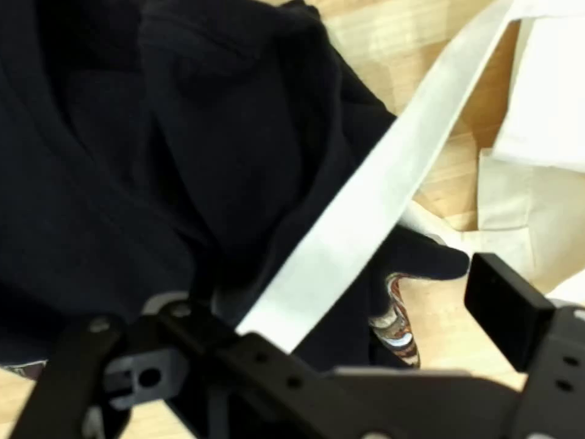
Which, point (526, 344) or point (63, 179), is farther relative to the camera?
point (63, 179)

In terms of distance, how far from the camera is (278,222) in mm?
169

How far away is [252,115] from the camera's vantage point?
0.157 meters

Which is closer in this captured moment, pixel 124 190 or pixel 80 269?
pixel 124 190

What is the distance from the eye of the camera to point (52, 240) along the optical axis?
0.187 metres

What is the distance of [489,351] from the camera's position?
0.349 m

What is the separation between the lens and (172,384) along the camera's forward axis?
0.371 feet

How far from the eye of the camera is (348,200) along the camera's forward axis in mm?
166

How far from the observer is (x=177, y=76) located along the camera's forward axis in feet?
0.468

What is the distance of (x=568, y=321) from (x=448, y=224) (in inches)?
6.48

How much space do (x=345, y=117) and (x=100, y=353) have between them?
0.461ft

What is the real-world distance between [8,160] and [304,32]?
127mm

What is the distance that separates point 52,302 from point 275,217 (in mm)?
116

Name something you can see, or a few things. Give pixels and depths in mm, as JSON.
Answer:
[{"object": "pale strap", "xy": [381, 183], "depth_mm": 166}]

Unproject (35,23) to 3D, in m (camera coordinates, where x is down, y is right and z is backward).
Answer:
(-0.069, -0.090, -0.152)

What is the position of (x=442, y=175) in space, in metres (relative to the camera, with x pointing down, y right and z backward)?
(-0.025, 0.086, -0.262)

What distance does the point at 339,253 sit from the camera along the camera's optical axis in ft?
0.550

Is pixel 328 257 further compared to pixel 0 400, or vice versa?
pixel 0 400
